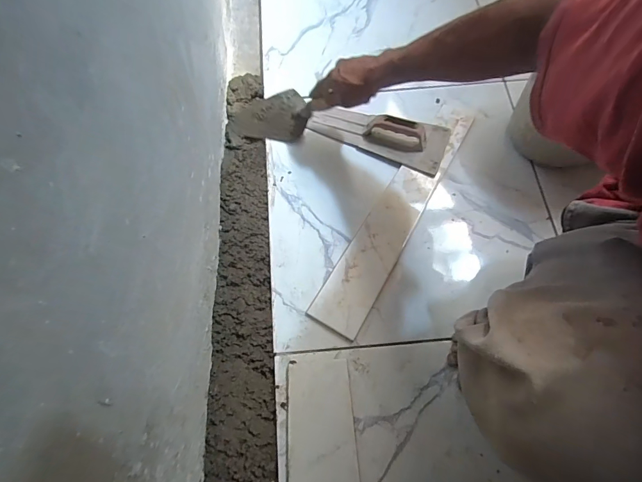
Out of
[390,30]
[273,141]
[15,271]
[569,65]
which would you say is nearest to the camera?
[15,271]

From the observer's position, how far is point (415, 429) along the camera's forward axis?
1.742 ft

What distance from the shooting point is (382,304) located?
0.583m

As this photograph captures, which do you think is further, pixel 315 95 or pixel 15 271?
pixel 315 95

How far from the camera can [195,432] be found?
0.454m

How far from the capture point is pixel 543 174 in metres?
0.656

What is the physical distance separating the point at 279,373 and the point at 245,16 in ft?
2.659

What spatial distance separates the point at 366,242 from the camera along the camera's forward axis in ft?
2.034

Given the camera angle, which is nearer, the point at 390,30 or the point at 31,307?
the point at 31,307

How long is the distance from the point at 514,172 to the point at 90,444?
721mm

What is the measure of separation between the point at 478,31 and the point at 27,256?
1.475 ft

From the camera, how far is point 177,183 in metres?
0.440

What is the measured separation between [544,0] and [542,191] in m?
0.393

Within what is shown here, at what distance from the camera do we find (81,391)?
25.5cm

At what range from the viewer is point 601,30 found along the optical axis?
0.253 metres

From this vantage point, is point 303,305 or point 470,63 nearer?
point 470,63

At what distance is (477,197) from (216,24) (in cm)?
57.7

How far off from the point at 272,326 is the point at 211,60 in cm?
46.8

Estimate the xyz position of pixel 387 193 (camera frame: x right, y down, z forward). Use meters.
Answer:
(0.122, -0.087, 0.658)

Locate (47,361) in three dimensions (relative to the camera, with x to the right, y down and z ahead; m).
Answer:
(-0.171, 0.075, 0.224)

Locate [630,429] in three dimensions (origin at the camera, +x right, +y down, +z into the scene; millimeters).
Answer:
(165, 101, 192)

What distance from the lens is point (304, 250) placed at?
0.629 m

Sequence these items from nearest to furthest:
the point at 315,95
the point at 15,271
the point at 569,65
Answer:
the point at 15,271 → the point at 569,65 → the point at 315,95
